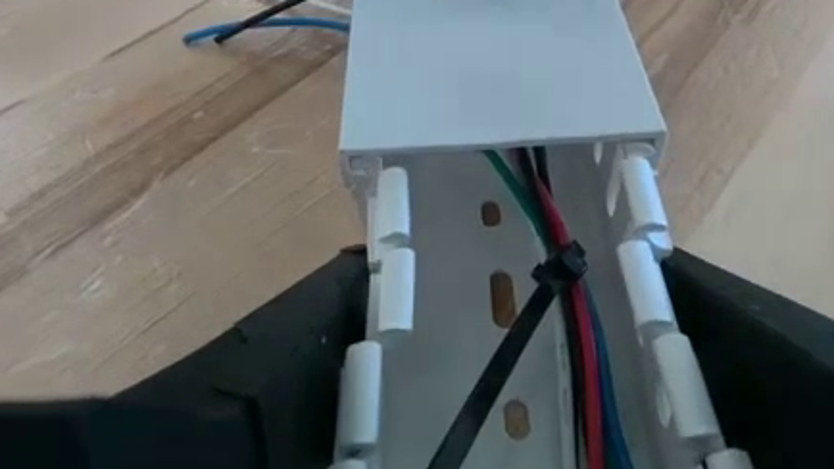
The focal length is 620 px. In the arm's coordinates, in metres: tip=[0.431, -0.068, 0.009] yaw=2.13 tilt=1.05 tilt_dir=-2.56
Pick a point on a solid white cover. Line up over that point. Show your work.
Solid white cover: at (489, 14)
Spot straight below the gripper: (519, 326)
Gap right in the image ~ -0.005 m
Gap up in the image ~ 0.041 m
Image right, in the arm's axes = (cos(yaw), sin(yaw)) = (cos(2.13), sin(2.13)) = (-0.531, 0.848)
Image up, in the arm's axes = (-sin(yaw), cos(yaw)) = (-0.848, -0.531)
Move = gap right * image right + gap up * image up = -0.005 * (-0.531, 0.848) + 0.041 * (-0.848, -0.531) = (-0.032, -0.026) m
New position = tip + move = (0.431, -0.068) + (-0.032, -0.026) = (0.399, -0.094) m
Distance to move = sqrt((-0.032)**2 + (-0.026)**2) = 0.041 m
Lined up already (within 0.02 m)? 0.041 >= 0.02, so no
